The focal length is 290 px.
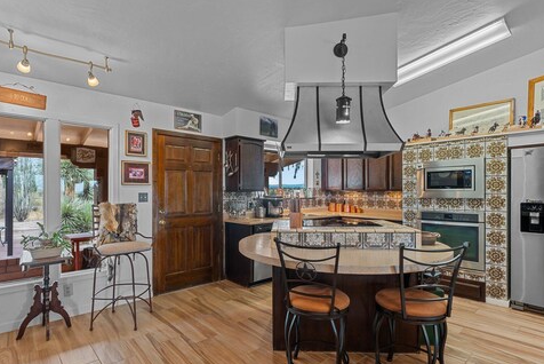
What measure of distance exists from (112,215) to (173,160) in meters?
1.06

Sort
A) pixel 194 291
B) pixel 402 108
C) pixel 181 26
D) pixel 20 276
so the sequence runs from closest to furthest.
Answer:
pixel 181 26
pixel 20 276
pixel 194 291
pixel 402 108

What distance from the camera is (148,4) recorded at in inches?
79.3

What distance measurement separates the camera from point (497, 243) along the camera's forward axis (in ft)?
10.9

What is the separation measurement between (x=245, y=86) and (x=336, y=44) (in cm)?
127

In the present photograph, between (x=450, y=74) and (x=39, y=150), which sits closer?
(x=39, y=150)

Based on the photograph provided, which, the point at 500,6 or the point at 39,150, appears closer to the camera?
the point at 500,6

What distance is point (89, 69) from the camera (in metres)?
2.72

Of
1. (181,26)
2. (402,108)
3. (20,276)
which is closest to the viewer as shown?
(181,26)

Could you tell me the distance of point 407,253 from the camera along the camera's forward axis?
2.05 metres

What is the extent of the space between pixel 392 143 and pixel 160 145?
8.99ft

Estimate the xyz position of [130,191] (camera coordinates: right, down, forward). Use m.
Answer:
(-1.71, 0.12, 3.42)

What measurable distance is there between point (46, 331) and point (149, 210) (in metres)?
1.53

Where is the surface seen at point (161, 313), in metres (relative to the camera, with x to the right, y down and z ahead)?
(-1.20, 1.43, 3.03)

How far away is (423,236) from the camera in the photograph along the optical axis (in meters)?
2.42

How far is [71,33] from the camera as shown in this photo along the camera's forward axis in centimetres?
222

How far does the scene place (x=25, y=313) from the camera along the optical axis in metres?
2.70

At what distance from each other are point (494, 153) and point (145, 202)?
13.7ft

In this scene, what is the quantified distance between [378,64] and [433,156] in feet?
6.16

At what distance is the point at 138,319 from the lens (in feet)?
9.41

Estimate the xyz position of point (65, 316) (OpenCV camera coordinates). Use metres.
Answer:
(-1.98, 1.29, 2.66)

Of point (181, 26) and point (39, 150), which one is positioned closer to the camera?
point (181, 26)

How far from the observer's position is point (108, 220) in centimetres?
301
